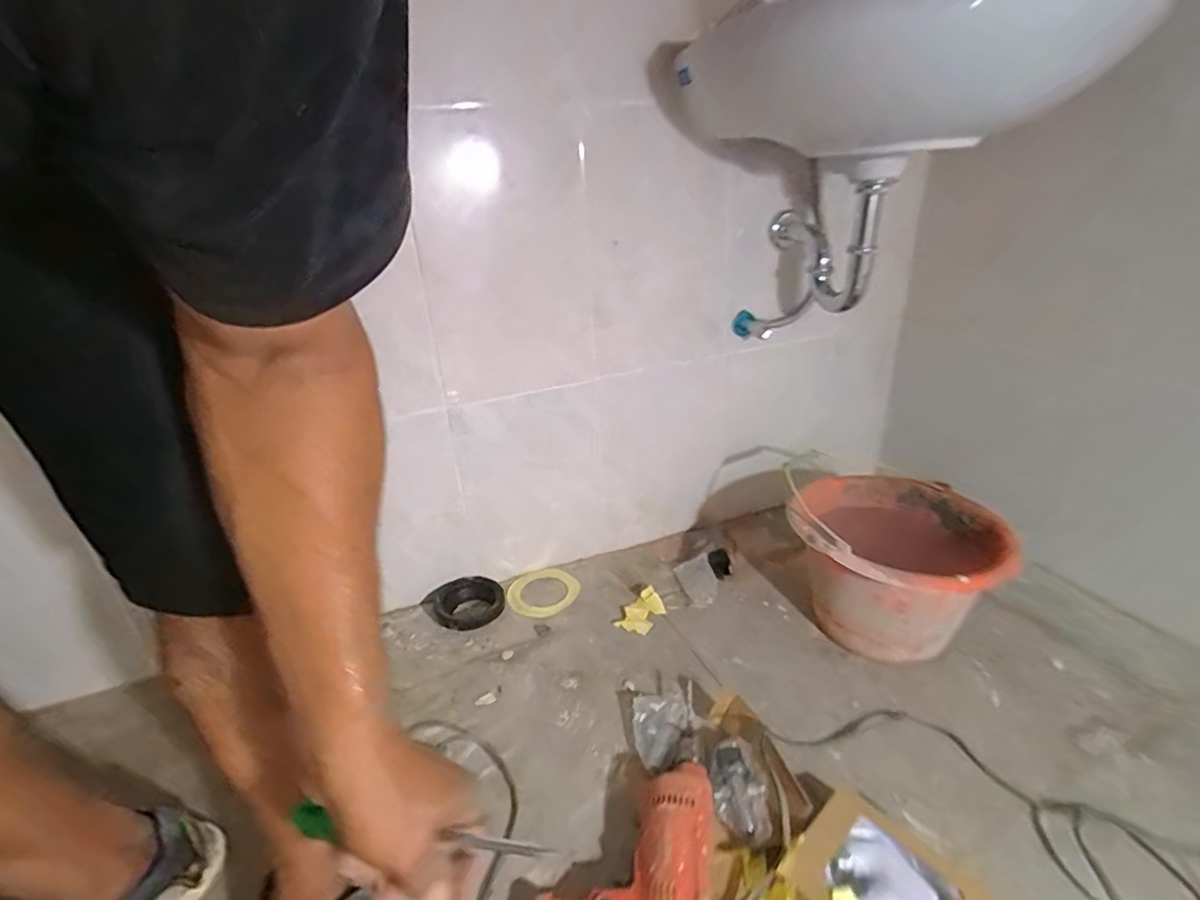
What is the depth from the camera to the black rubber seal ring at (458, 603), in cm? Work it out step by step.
Edges: (421, 603), (505, 603)
Physical size across the view ≈ 14.3 cm
Size in the image = 505 - 421 = 84 px
Focal length ≈ 570 px
Distance = focal length · physical size / size in the image = 570 · 14.3 / 84 = 97.0 cm
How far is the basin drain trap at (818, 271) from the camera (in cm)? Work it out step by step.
Edges: (733, 331), (893, 180)
Physical size across the view ≈ 35.0 cm
Size in the image = √((893 - 733)² + (331 - 180)²) = 220 px
Distance = focal length · physical size / size in the image = 570 · 35.0 / 220 = 90.7 cm
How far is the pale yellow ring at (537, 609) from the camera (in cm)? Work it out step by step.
Edges: (506, 602), (580, 585)
Physical size across the view ≈ 13.4 cm
Size in the image = √((580 - 506)² + (602 - 585)²) = 76 px
Distance = focal length · physical size / size in the image = 570 · 13.4 / 76 = 100.5 cm
